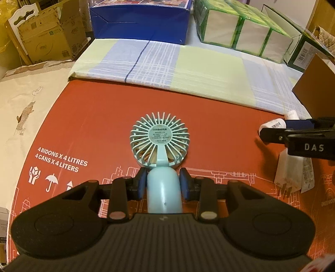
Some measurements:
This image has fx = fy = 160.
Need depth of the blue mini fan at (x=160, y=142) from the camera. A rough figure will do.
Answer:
6 inches
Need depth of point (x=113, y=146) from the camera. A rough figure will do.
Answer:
7 inches
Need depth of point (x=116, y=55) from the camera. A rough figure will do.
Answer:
11 inches
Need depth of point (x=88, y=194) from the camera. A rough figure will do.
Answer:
3 inches
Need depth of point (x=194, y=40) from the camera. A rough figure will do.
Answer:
13 inches
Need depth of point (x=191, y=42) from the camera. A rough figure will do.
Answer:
12 inches
